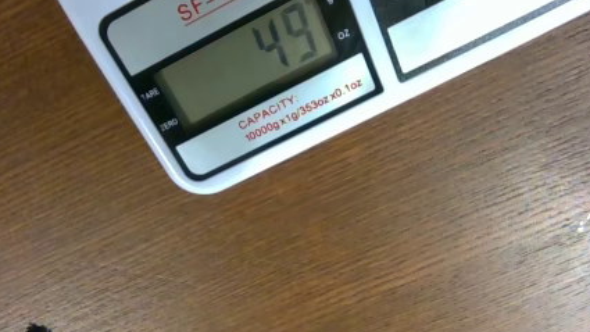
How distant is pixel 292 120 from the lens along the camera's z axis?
5.69 inches

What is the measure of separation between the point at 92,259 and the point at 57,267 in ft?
0.05

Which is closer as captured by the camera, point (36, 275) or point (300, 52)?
point (300, 52)

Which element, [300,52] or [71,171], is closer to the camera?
[300,52]

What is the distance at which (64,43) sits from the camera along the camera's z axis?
0.15 metres

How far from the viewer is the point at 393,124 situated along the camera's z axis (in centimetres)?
16.3

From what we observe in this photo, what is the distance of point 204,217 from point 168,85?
0.175 ft

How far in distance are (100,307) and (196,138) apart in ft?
0.28

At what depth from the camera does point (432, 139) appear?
0.542 feet

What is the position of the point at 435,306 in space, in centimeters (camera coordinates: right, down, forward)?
(5.7, 5.7, 18.2)

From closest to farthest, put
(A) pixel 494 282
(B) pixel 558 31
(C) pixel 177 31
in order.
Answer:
(C) pixel 177 31 → (B) pixel 558 31 → (A) pixel 494 282

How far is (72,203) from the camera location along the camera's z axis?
163 mm

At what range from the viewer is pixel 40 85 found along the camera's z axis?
0.501ft

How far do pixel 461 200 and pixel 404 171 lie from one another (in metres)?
0.03

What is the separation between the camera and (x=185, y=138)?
0.14m

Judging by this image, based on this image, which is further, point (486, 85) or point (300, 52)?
point (486, 85)

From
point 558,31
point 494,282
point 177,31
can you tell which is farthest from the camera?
point 494,282

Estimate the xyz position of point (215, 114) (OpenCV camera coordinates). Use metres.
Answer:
(-0.025, -0.016, 0.141)

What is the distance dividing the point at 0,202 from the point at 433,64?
0.16 metres

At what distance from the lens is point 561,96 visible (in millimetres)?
164

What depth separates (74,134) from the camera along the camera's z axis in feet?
0.52

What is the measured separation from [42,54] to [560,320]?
22.3 cm

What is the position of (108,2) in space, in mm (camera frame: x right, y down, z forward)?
(-52, -45, 127)
